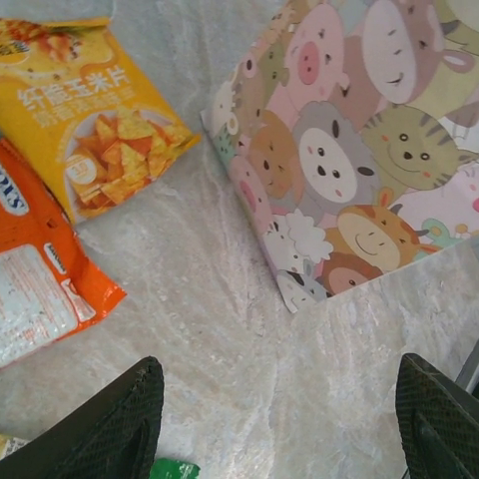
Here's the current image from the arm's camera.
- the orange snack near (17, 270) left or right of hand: left
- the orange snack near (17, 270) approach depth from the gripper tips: 119 millimeters
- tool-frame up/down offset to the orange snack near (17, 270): 44 millimeters down
